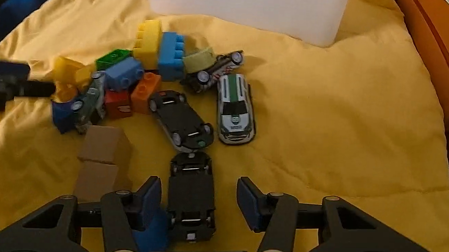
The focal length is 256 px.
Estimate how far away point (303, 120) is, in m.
0.195
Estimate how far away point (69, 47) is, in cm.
28.5
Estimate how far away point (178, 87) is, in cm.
23.2
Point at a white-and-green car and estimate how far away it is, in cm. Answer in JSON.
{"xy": [235, 105], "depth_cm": 19.1}
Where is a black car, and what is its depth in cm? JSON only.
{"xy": [180, 118], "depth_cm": 19.5}
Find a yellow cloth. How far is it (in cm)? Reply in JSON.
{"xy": [322, 115], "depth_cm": 19.6}
